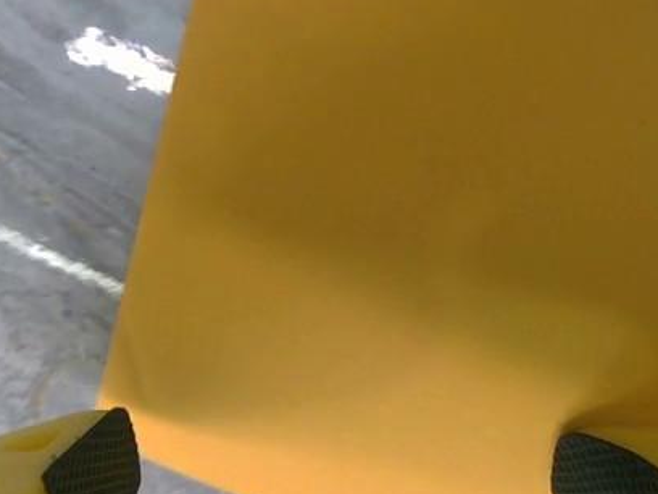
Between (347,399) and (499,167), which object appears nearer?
(499,167)

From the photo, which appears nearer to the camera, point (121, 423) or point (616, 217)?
point (616, 217)

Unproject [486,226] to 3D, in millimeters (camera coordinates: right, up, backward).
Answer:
(18, 2, -73)

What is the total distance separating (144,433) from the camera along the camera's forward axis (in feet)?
0.359

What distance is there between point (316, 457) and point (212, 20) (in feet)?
0.227

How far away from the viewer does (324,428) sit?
99mm

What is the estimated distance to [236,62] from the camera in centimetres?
6.9

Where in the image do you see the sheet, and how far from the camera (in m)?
(515, 129), 0.066 m

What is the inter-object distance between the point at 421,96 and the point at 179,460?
0.078m

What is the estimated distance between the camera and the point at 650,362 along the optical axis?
7.9cm

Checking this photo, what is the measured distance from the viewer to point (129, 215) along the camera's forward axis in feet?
0.277

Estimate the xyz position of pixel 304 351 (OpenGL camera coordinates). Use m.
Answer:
(-0.003, -0.015, -0.091)

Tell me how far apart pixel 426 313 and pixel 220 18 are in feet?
0.145

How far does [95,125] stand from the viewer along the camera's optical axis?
3.05 inches

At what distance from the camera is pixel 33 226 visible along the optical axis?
89mm

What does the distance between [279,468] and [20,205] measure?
0.188ft

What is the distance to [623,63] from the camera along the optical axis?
0.060m
